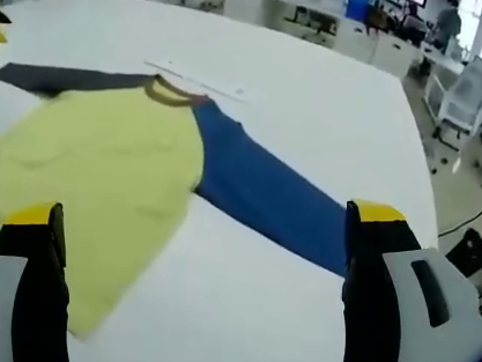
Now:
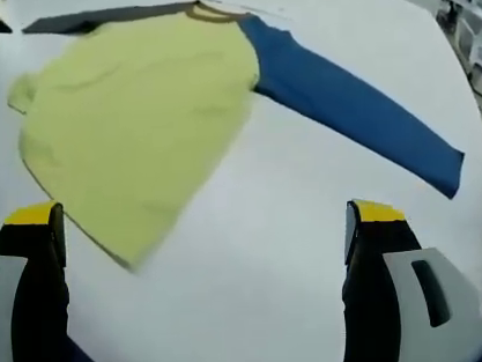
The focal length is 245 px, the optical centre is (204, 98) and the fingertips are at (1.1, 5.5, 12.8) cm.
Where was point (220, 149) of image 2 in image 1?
[154, 251]
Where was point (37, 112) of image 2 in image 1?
out of view
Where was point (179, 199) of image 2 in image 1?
[117, 290]
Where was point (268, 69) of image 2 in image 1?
[212, 169]
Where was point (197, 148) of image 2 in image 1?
[134, 248]
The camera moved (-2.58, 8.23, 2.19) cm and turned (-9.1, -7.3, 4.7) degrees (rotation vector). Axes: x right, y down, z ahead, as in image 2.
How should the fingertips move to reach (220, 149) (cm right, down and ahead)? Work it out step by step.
Same point in image 1: (154, 251)
Lens distortion: too large to triangulate
Depth ~ 23.1 cm
Right of the camera ~ 1.5 cm
Down from the camera ~ 5.0 cm
Offset = (right, down, depth) - fingertips = (1.5, 5.0, 23.1) - (1.1, 5.5, 12.8) = (0.4, -0.5, 10.3) cm
Would the fingertips close on that exact spot? no
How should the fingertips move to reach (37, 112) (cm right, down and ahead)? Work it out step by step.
Same point in image 1: out of view, so can't triangulate
Depth ~ 25.9 cm
Right of the camera ~ -21.1 cm
Down from the camera ~ 1.9 cm
Offset = (right, down, depth) - fingertips = (-21.1, 1.9, 25.9) - (1.1, 5.5, 12.8) = (-22.2, -3.6, 13.1) cm
Would the fingertips close on that exact spot? no
